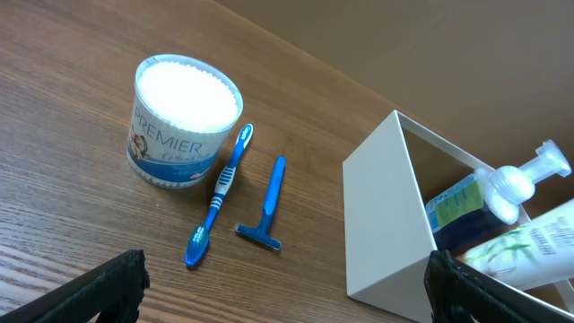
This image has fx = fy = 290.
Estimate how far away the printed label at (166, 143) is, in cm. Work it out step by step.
Physical size ≈ 6.7 cm
Opposite edges: (129, 131), (213, 160)
Size in the image = √((213 − 129)² + (160 − 131)²) = 89 px
Distance = focal length × physical size / size in the image = 290 × 6.7 / 89 = 21.8 cm
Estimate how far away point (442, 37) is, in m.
0.551
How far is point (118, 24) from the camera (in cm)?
35.4
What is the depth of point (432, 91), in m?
0.632
